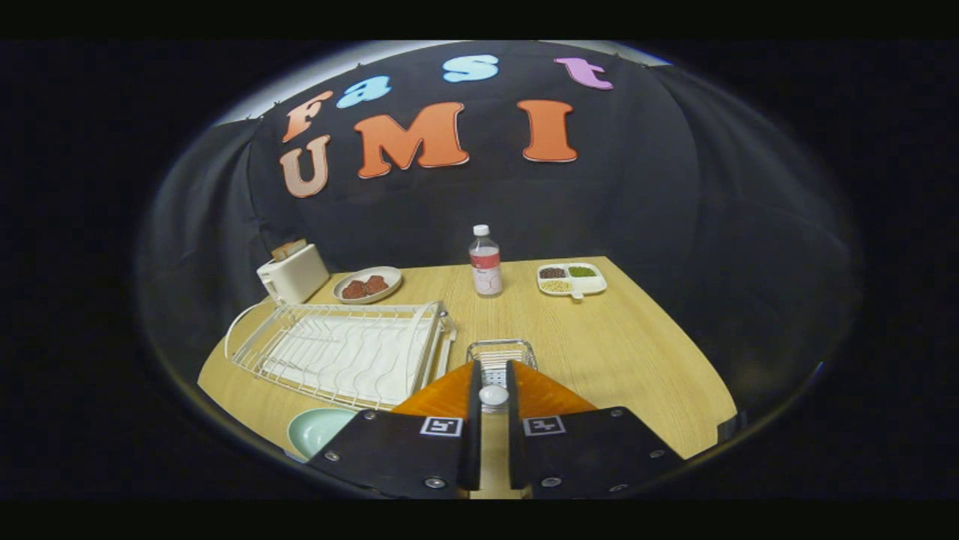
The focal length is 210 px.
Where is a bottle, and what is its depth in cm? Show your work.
Pixel: (485, 262)
Endpoints: (482, 224), (487, 296)
Span in pixels = √((487 − 482)² + (296 − 224)²) = 72 px
Actual span ≈ 16.4 cm
Distance from the camera = focal length × actual span / span in pixels = 210 × 16.4 / 72 = 47.8 cm
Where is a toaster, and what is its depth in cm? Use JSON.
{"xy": [291, 274], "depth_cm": 45.9}
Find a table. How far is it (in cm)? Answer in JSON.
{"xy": [637, 352], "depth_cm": 27.9}
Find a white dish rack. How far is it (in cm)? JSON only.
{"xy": [344, 348], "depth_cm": 36.5}
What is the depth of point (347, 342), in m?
0.378
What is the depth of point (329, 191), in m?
0.604
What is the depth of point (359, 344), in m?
0.373
